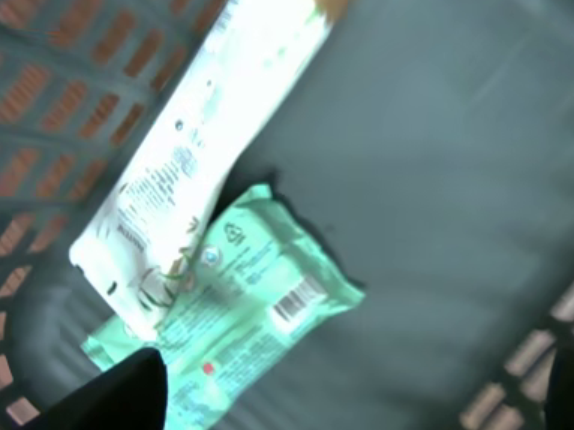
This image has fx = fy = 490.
the surface at (152, 369) camera depth = 0.092 m
the surface at (508, 134) camera depth = 0.248 m
camera range to the surface at (47, 405) = 0.300 m
sensor-to-surface at (351, 77) distance = 0.260 m
camera range to the surface at (316, 238) = 0.272 m
